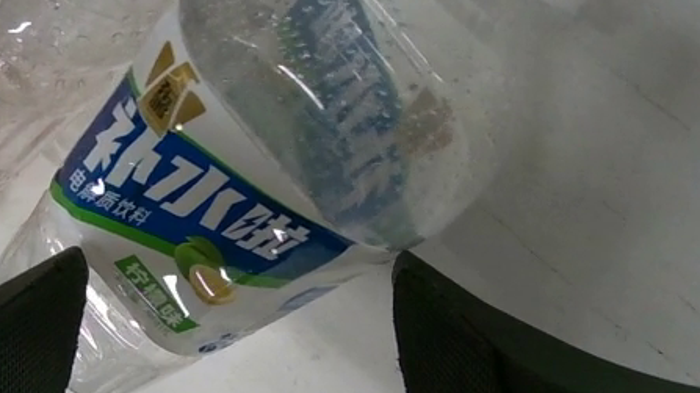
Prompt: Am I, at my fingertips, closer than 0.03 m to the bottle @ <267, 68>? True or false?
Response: False

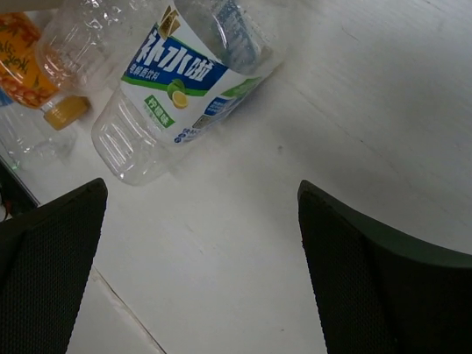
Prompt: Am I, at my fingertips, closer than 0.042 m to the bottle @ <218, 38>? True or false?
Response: False

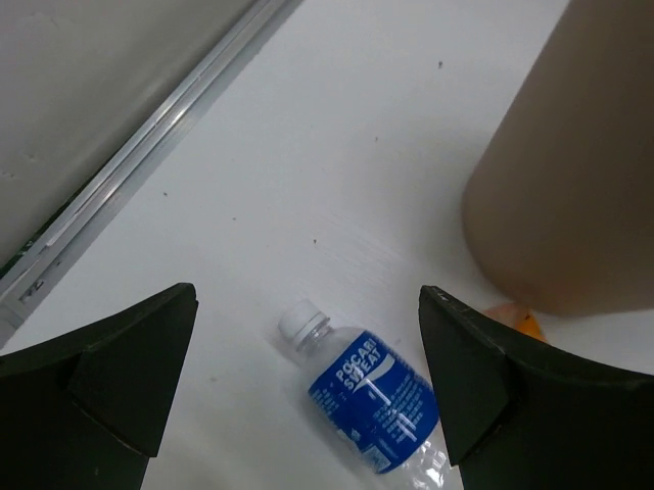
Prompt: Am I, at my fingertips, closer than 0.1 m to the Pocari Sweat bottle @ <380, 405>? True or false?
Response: False

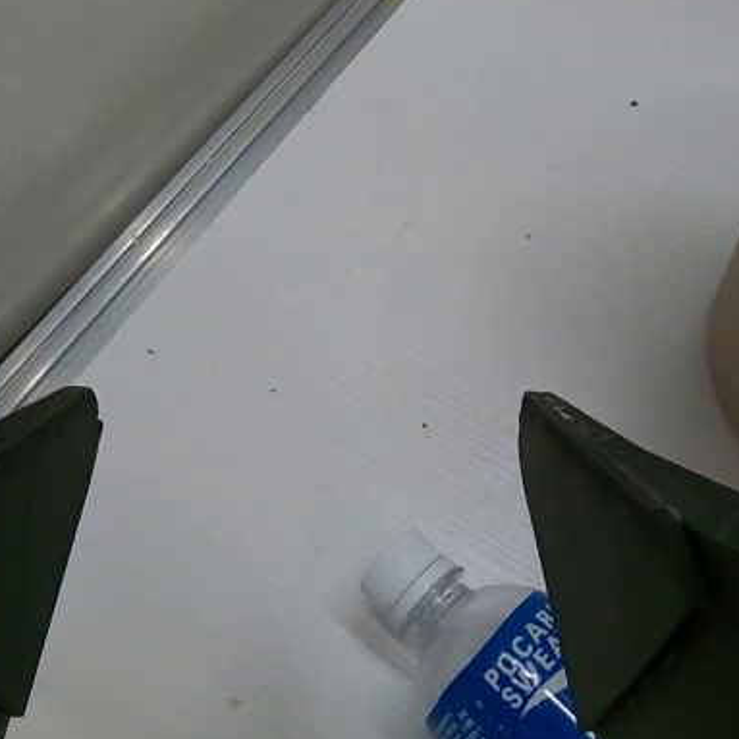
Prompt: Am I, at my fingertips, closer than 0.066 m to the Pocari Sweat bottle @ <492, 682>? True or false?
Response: False

